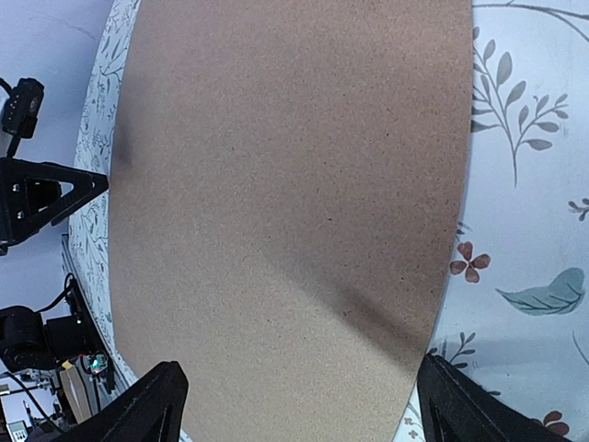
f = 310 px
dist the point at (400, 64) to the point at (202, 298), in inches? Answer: 6.2
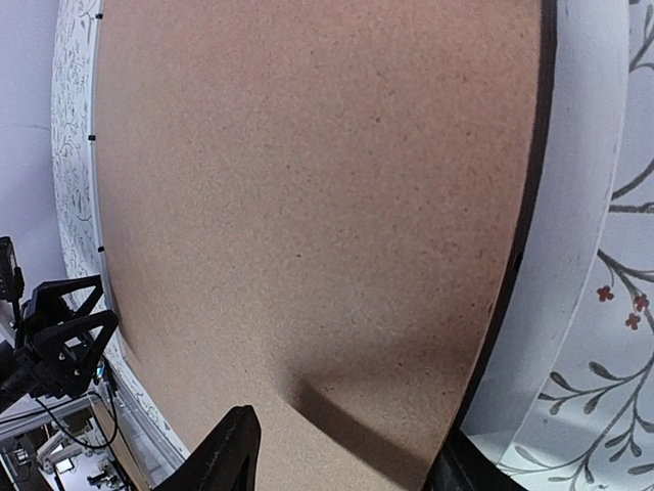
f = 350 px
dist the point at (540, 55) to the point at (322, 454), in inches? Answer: 5.4
